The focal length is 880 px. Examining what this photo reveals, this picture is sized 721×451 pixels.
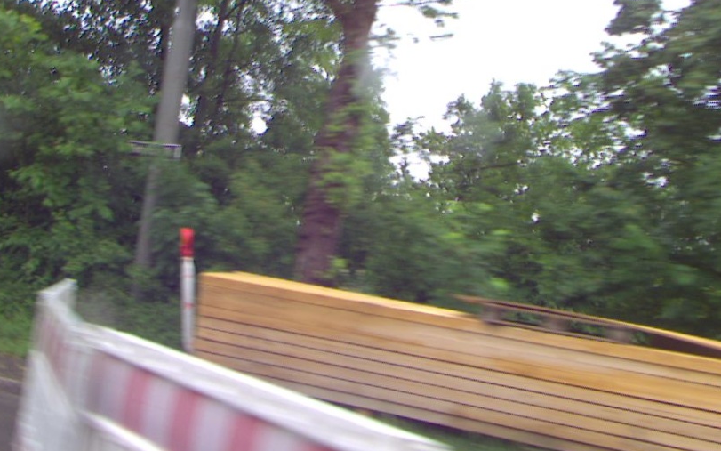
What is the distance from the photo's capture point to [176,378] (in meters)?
8.87

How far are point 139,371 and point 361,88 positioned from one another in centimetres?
420

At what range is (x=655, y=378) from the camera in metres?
7.45

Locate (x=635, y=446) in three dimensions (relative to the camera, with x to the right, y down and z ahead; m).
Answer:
(2.25, 1.76, 7.43)

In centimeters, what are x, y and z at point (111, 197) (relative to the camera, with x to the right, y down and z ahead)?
(-365, -39, 1258)

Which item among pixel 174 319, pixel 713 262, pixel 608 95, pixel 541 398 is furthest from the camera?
pixel 608 95

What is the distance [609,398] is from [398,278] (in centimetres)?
369

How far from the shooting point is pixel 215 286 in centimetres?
864

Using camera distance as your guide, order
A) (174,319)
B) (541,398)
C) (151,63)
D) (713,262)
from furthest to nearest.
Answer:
(151,63) → (713,262) → (174,319) → (541,398)

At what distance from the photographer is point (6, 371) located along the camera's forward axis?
839 cm

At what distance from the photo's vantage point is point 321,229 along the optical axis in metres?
10.3

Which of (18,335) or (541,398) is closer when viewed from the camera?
(541,398)

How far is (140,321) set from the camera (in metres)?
10.3

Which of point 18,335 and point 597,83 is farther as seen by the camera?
point 597,83

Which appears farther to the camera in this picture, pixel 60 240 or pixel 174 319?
pixel 60 240

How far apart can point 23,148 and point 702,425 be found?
357 inches

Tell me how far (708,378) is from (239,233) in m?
5.20

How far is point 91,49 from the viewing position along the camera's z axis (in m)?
15.6

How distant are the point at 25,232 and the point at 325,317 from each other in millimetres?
5600

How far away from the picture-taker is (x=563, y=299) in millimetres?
11054

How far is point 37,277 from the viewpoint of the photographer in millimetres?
11641

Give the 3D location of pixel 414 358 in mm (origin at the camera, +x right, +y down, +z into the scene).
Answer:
(482, 1161, 8041)

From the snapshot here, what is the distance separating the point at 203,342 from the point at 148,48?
6932 millimetres
